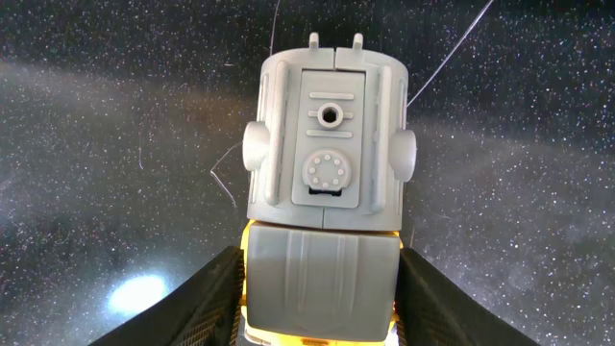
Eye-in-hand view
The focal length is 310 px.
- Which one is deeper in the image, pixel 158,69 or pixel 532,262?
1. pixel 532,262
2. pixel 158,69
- 2
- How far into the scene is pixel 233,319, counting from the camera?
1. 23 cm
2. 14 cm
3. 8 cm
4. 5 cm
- 3
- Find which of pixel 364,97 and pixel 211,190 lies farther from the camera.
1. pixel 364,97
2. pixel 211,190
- 2
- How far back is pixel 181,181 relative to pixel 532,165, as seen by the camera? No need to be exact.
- 3 cm.
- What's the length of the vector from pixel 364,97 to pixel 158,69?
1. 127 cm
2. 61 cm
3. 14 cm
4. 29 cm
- 3
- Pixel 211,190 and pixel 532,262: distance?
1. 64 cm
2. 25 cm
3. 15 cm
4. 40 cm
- 3
